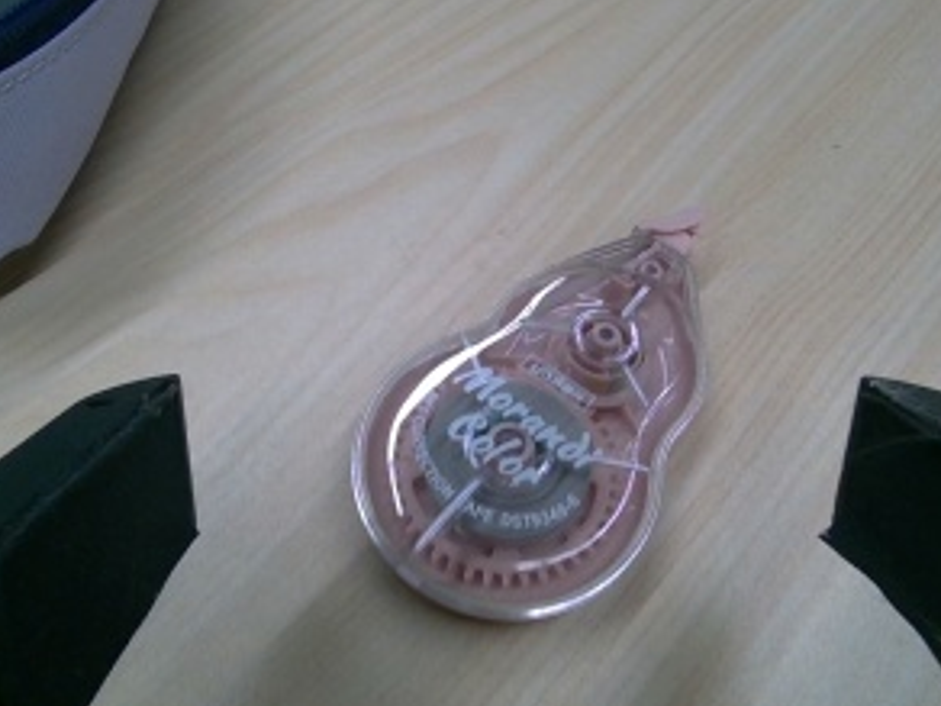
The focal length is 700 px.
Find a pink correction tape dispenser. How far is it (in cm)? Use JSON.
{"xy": [523, 423], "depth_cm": 11.6}
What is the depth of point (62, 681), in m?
0.065
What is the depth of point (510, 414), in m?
0.117
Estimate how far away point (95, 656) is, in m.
0.070
